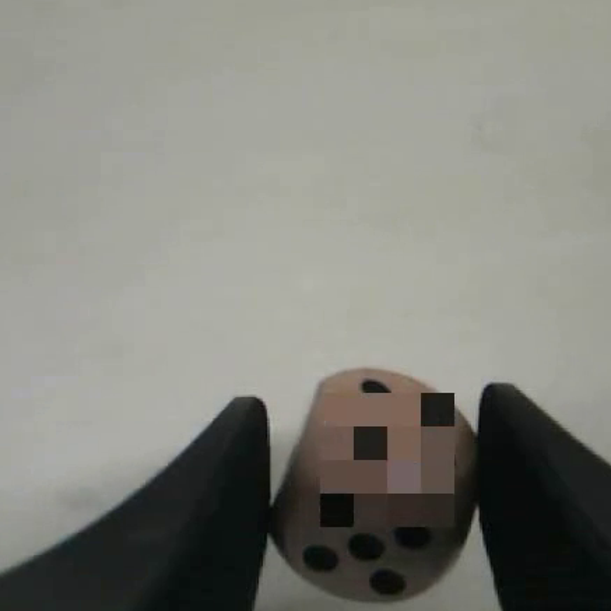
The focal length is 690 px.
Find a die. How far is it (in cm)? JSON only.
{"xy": [376, 498], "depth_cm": 10.5}
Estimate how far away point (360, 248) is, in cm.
23.1
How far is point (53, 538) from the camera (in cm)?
19.6
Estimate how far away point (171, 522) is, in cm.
7.6
